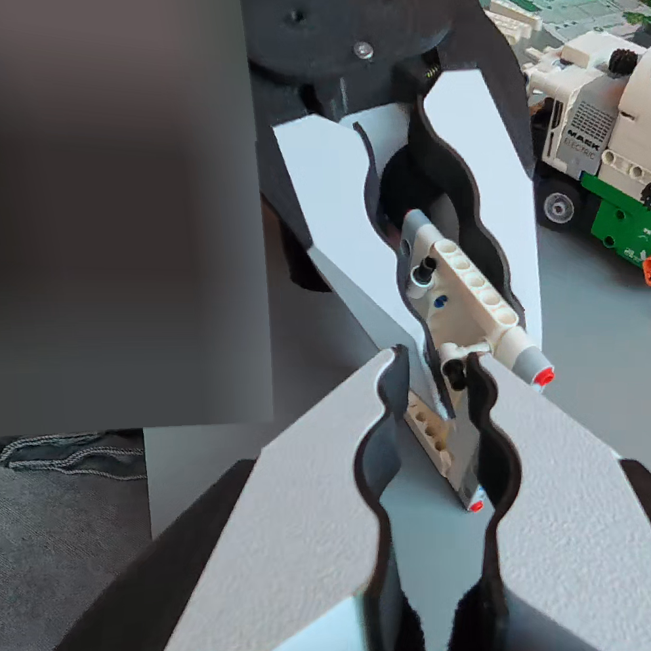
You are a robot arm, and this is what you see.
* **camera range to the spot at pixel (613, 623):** 2.2 in
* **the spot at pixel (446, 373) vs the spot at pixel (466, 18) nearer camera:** the spot at pixel (446, 373)
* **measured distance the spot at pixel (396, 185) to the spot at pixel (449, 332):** 2.6 in
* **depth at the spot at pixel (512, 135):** 6.7 in
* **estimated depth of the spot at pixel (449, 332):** 6.5 in
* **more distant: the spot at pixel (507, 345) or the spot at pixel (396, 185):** the spot at pixel (396, 185)
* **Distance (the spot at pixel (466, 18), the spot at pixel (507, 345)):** 4.4 in
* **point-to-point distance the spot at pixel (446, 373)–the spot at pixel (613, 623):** 3.7 in
